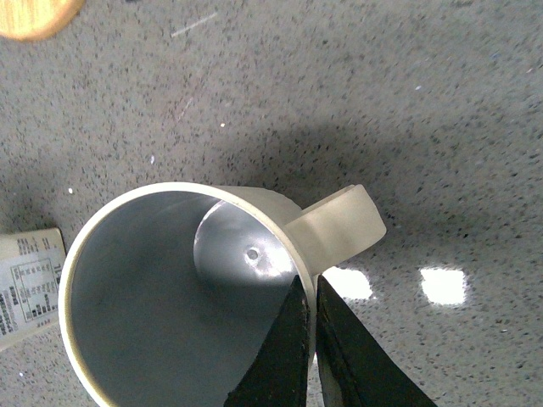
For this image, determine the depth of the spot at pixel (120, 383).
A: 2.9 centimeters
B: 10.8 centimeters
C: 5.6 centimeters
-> B
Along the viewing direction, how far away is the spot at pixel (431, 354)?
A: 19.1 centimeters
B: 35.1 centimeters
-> A
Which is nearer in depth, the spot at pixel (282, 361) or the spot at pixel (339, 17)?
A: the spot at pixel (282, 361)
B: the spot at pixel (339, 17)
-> A
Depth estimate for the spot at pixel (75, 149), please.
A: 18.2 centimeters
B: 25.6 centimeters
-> B
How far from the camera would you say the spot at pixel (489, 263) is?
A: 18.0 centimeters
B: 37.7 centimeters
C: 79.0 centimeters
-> A
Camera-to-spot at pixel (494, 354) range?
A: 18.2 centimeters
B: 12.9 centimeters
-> A
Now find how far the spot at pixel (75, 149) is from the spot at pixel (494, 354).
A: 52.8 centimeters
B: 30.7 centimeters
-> B
